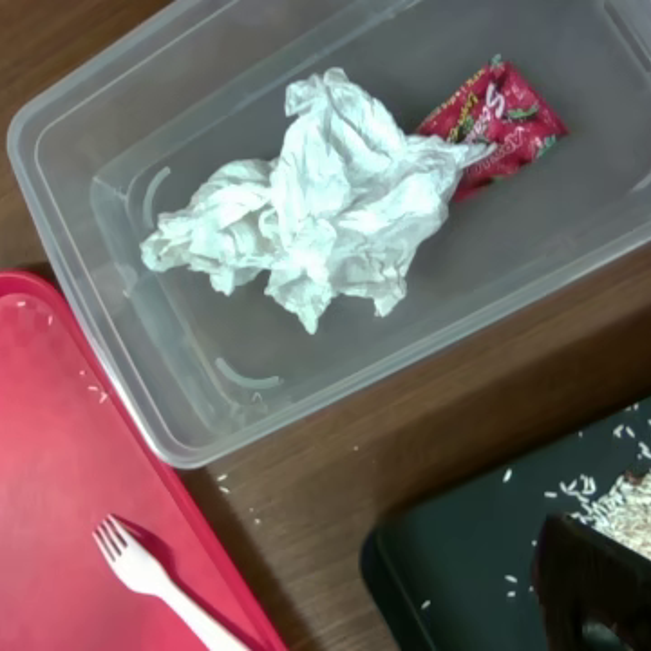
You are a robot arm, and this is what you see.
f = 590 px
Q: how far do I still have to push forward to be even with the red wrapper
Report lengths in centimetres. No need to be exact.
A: The red wrapper is 25 cm ahead.
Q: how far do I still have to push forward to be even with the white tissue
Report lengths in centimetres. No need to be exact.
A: The white tissue is 23 cm ahead.
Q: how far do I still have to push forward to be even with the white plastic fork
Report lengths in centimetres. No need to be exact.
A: The white plastic fork is 19 cm ahead.
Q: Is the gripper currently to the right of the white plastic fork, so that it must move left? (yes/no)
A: Yes
